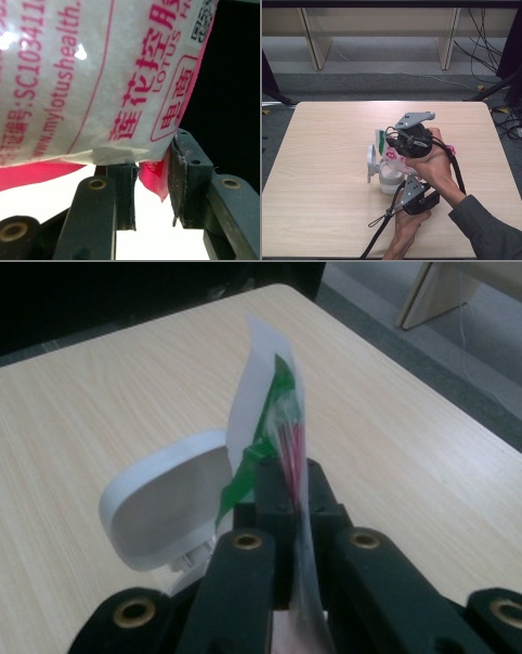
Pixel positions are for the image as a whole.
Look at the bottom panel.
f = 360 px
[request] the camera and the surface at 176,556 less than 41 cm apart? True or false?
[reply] true
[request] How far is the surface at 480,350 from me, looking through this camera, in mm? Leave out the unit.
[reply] 1621
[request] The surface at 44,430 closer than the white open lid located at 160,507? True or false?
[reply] false
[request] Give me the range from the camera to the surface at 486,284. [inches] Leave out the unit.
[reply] 53.7
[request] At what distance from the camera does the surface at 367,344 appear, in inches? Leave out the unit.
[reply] 20.0
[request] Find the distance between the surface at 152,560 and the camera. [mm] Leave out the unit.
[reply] 179
